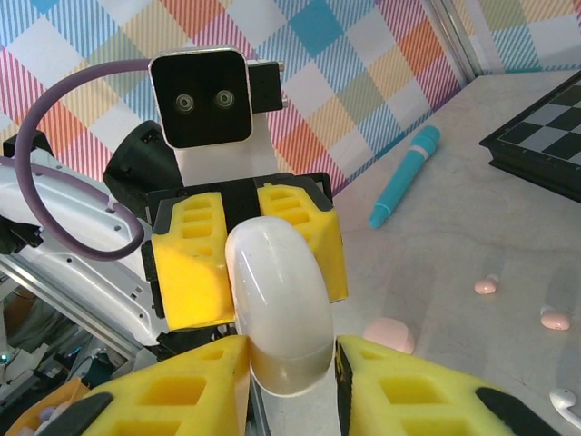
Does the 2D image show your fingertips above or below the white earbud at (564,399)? Above.
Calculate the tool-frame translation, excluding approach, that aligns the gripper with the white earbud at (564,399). Right: 21.9 cm and down: 18.0 cm.
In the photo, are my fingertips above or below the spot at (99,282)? Below.
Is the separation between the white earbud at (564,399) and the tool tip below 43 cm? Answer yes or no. Yes.
